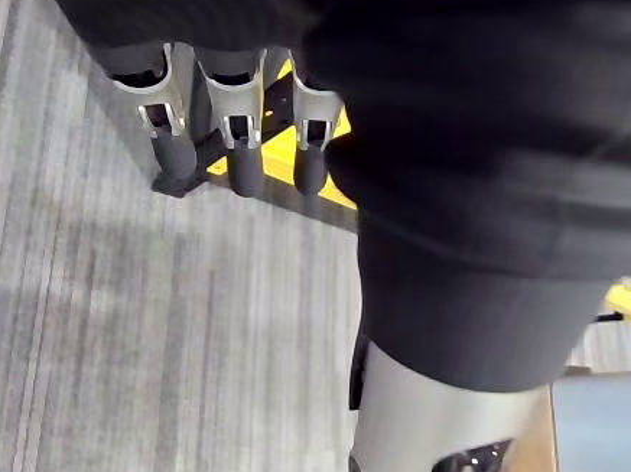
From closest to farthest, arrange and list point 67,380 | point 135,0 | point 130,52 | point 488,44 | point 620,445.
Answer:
1. point 488,44
2. point 135,0
3. point 130,52
4. point 67,380
5. point 620,445

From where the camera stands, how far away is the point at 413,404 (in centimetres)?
8.2

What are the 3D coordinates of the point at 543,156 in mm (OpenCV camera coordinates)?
(27, -9, 51)

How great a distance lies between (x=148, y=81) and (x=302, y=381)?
70.3 cm

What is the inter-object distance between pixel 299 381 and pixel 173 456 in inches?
9.01

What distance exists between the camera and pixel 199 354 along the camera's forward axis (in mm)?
659

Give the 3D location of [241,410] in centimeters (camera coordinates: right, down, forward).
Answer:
(-11.5, 27.6, 68.3)

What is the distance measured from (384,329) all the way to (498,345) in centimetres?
2.0

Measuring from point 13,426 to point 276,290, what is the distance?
1.292ft

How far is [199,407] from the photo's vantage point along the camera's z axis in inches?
25.34

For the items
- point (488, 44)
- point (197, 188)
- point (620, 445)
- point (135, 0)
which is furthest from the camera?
point (620, 445)

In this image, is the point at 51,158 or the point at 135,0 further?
the point at 51,158

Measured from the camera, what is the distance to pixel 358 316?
86.2cm

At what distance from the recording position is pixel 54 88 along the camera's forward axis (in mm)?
605

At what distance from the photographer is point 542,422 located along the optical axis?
3.517 ft

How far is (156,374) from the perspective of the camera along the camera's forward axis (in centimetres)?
61.7

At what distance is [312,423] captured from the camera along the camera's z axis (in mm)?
756

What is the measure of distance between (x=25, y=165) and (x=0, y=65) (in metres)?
0.13

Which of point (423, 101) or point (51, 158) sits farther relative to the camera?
point (51, 158)

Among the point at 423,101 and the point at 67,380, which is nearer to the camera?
the point at 423,101

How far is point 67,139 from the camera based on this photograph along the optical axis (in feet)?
1.99

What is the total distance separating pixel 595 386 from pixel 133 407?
0.99 meters

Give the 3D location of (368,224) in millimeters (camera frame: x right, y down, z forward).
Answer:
(9, -2, 73)
